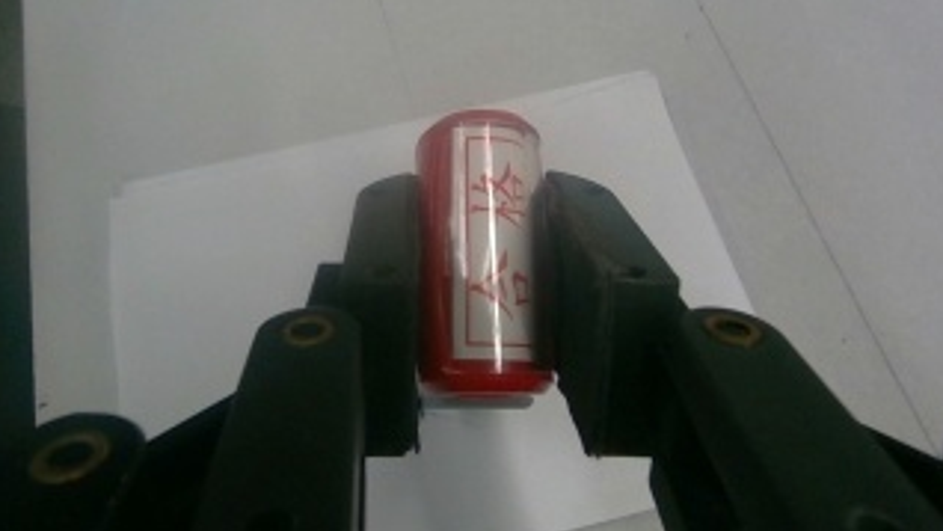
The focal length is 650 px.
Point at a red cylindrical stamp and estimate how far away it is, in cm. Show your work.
Pixel: (478, 161)
Edge pixels: (479, 110), (486, 395)
Size in pixels = sqrt((486 - 479)^2 + (395 - 110)^2) = 285 px
True size: about 4.1 cm
Depth = focal length * true size / size in pixels = 650 * 4.1 / 285 = 9.4 cm
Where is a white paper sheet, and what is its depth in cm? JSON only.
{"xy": [226, 229], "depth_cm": 16.7}
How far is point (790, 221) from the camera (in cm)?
16.5
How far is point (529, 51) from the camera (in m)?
0.186
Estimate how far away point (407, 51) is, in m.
0.187
